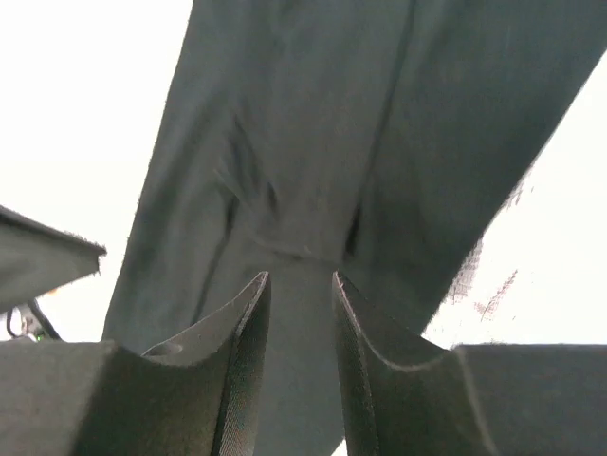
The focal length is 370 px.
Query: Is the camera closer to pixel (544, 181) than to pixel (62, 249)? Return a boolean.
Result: True
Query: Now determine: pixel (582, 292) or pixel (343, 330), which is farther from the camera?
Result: pixel (582, 292)
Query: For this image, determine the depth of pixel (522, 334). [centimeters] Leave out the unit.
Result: 16.5
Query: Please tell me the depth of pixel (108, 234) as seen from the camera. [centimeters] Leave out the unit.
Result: 38.1
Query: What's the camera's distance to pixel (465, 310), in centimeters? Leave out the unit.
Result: 17.8
